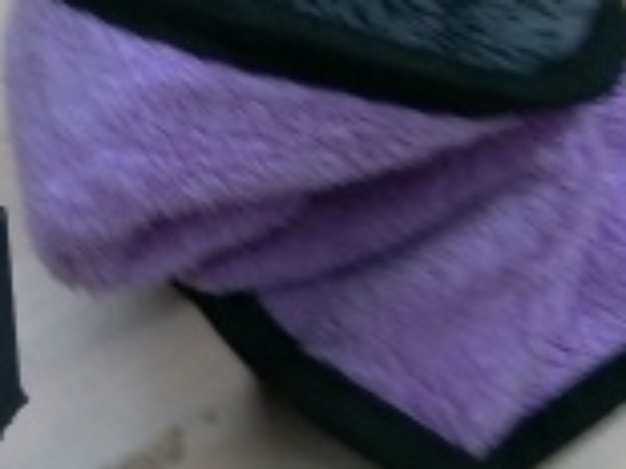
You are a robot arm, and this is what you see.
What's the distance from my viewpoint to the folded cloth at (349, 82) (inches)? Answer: 4.9 inches.
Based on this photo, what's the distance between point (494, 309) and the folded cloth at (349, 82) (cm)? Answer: 4.7 centimetres.
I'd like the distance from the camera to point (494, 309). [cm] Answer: 14.7 centimetres.
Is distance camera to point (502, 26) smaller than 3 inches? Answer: No.
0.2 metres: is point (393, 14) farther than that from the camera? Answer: No.
